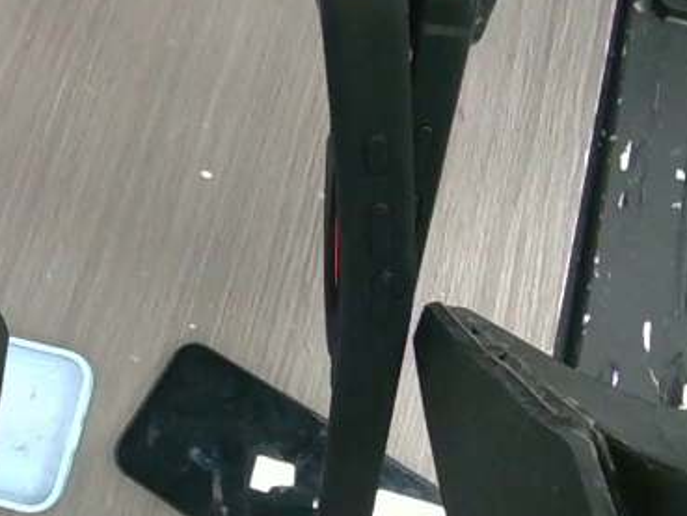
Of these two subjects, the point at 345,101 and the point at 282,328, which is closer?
the point at 345,101

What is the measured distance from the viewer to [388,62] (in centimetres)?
11.2

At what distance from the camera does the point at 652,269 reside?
42.5 centimetres

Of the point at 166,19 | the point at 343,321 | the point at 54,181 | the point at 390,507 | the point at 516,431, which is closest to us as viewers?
the point at 516,431

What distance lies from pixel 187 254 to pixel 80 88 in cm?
11.3

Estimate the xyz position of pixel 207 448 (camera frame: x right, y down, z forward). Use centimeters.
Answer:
(-6.4, 8.9, 37.5)

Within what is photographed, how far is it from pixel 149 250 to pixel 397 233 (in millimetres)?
297

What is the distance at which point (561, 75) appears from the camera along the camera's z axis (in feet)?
1.484

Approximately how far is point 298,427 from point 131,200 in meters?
0.144

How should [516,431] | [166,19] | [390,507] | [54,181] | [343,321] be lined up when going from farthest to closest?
[166,19] > [54,181] > [390,507] > [343,321] > [516,431]

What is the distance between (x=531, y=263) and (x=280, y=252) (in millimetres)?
127

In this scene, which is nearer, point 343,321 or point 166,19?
point 343,321

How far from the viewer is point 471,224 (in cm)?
42.4

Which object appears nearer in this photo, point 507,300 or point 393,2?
point 393,2

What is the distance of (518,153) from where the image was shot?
437 mm

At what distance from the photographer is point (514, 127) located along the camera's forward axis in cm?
44.1

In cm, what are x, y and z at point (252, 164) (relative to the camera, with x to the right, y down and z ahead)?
(-4.9, -4.9, 42.2)

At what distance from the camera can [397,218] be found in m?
0.126

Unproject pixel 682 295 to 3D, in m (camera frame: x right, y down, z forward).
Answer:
(0.166, 0.018, 0.423)

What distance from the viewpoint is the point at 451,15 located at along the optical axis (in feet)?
0.369

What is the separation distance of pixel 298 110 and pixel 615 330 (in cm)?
19.4

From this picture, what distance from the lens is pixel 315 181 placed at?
42.3 cm

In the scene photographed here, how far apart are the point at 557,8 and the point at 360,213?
38.1 centimetres
